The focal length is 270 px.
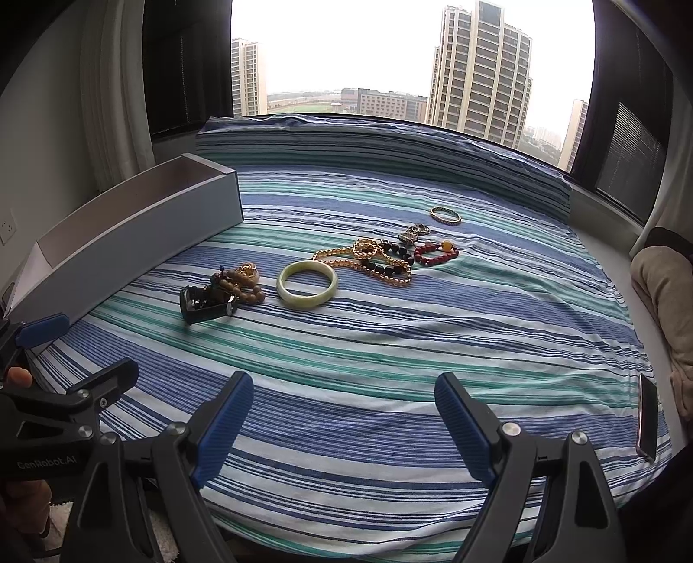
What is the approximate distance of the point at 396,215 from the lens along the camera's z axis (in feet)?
1.55

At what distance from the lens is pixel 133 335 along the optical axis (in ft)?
0.85

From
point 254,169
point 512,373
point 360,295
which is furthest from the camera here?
point 254,169

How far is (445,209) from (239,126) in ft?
2.12

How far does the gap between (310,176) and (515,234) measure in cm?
48.7

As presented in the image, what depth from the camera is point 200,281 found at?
1.096 ft

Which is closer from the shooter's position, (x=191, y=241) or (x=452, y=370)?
(x=452, y=370)

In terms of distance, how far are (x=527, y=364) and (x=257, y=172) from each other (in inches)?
28.14

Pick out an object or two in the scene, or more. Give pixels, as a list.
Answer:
- jade bangle (307, 284)

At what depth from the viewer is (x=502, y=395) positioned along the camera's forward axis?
0.23m

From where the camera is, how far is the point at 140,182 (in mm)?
454

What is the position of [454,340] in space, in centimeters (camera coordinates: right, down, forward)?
(12.6, 4.7, 28.2)

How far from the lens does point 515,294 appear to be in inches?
13.39

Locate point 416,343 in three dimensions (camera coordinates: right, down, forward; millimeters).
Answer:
(79, 48, 279)

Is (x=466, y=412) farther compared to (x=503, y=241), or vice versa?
(x=503, y=241)

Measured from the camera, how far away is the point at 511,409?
0.22m

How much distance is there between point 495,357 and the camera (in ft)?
0.87

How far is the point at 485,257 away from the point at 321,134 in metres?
0.52
